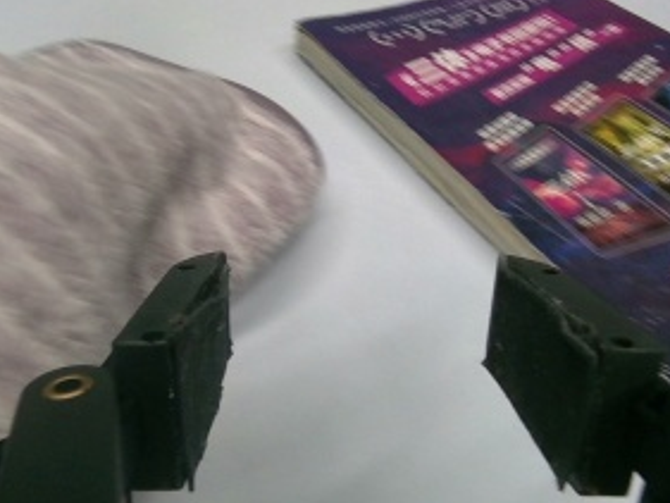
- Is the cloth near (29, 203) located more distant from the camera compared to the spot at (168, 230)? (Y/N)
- N.
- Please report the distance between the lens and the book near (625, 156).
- 0.228 meters.
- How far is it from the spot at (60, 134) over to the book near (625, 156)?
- 0.219 meters.
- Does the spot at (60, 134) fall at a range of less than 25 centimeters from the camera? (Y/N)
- Y.
